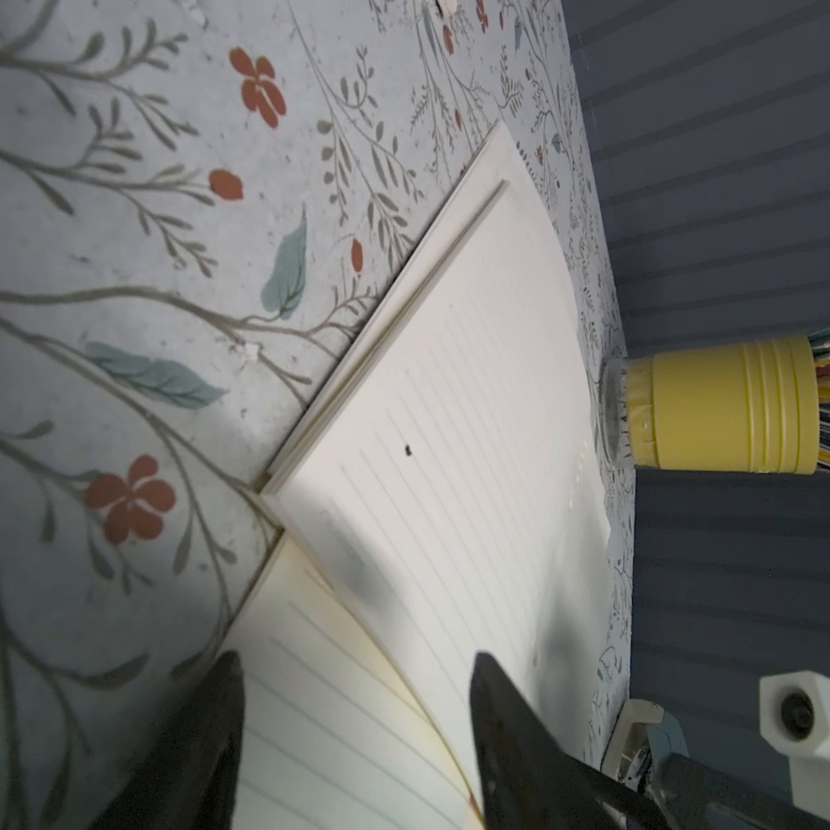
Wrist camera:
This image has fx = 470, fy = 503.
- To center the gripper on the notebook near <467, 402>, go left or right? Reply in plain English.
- Compared with the jaws, the notebook near <467, 402> is off to the right.
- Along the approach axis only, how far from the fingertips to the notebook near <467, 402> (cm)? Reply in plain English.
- The approach-axis offset between the TCP and the notebook near <467, 402> is 9.5 cm.
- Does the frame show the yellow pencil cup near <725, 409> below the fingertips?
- No.
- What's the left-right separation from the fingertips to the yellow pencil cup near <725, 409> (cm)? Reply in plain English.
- Compared with the fingertips, the yellow pencil cup near <725, 409> sits off to the side by 31.9 cm to the right.
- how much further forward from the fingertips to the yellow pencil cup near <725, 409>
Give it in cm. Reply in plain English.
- Looking down the gripper's axis, the fingertips are behind the yellow pencil cup near <725, 409> by 29.6 cm.
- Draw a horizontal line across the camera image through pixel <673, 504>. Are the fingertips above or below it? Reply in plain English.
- The fingertips appear below pixel <673, 504> in the camera image.
